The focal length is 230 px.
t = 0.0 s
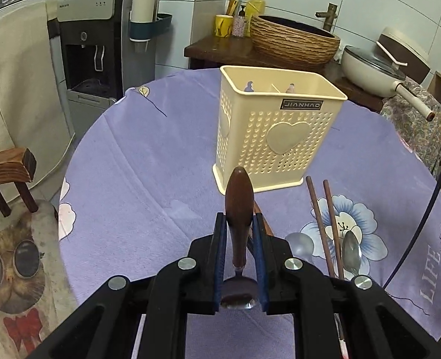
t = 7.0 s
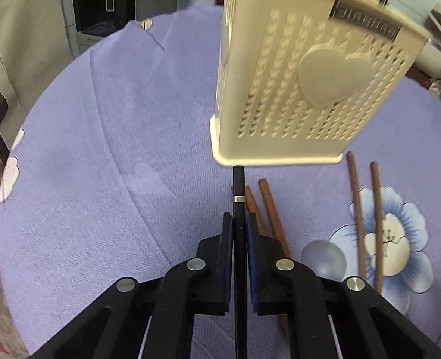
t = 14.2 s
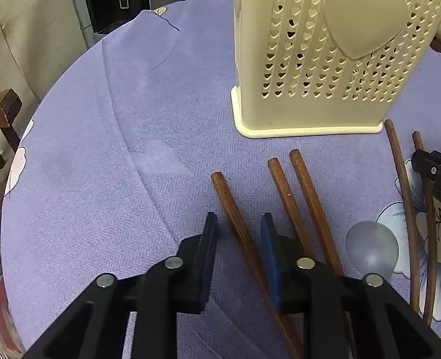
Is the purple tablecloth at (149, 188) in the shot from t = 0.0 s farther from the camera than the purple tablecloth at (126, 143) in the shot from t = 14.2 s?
yes
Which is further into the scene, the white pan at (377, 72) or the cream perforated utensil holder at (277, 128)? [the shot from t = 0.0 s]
the white pan
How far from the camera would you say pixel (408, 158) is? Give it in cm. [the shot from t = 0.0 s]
around 40.9 cm
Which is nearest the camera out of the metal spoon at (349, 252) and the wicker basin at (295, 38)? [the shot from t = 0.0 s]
the metal spoon
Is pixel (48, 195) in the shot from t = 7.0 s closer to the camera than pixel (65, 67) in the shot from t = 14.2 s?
yes
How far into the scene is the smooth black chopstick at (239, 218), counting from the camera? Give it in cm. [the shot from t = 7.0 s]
around 12.6 cm
